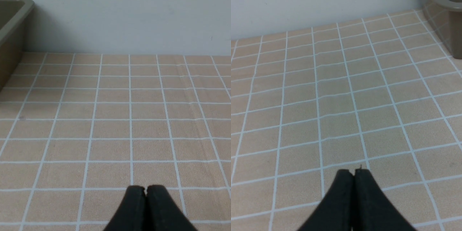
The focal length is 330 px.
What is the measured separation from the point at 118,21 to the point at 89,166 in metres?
0.30

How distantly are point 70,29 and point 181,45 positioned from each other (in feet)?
0.64

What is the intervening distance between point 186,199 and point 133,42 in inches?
13.48

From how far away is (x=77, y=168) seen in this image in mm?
343

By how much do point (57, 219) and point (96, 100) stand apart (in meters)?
0.20

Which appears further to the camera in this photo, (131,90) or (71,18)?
(71,18)

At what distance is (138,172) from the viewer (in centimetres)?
33.7

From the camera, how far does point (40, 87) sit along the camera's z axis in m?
0.48

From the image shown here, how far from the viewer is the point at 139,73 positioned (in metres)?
0.52

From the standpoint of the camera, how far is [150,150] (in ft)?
1.20

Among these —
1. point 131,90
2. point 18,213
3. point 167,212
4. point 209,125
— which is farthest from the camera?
point 131,90

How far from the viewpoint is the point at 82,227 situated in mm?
284

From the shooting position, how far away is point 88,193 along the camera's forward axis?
0.32 metres

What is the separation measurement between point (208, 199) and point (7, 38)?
0.30 meters

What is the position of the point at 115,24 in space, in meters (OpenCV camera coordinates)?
(0.000, -0.154, 0.559)

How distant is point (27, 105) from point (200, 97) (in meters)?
0.24

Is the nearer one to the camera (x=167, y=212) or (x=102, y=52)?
(x=167, y=212)

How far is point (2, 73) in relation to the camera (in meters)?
0.46

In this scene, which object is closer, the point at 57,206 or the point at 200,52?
the point at 57,206

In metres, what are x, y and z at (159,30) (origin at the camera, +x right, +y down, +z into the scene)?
(0.075, -0.145, 0.559)

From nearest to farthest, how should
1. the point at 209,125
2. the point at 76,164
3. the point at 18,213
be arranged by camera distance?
the point at 18,213 → the point at 76,164 → the point at 209,125

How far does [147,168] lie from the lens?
342 millimetres

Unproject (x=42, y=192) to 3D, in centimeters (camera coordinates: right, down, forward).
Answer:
(-7.1, 7.4, 31.8)
